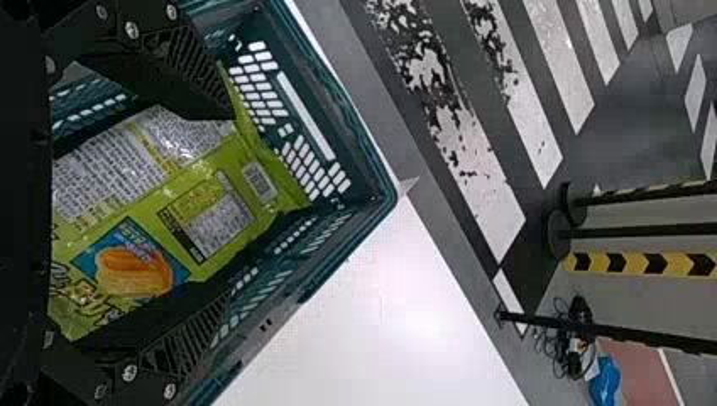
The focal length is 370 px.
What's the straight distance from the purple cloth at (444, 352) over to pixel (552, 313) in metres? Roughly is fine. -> I don't see a purple cloth.
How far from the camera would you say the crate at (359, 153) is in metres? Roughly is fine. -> Roughly 0.3m from the viewpoint.
